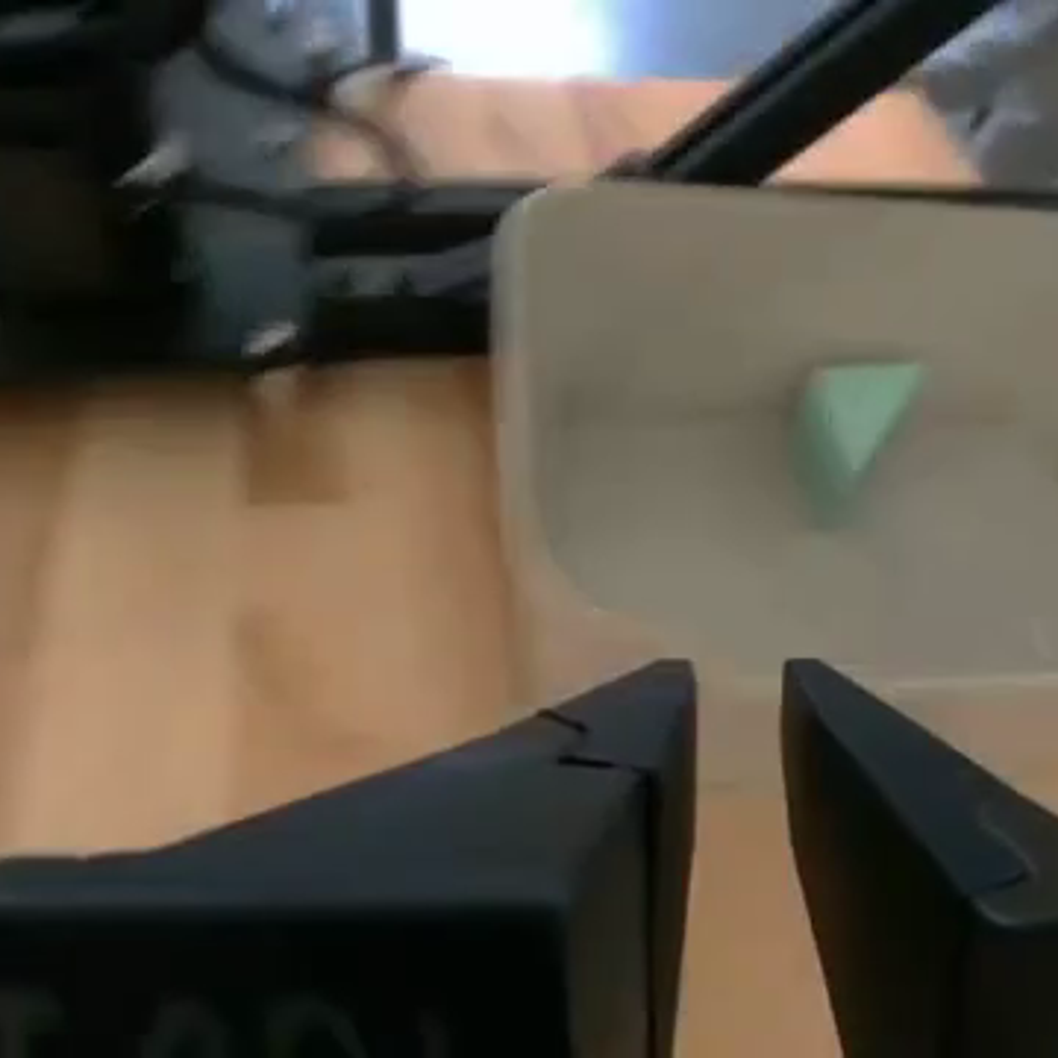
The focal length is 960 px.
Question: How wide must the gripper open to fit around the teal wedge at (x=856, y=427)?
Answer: My estimate is 0.031 metres.

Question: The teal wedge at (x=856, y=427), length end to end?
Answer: Somewhere around 0.044 metres.

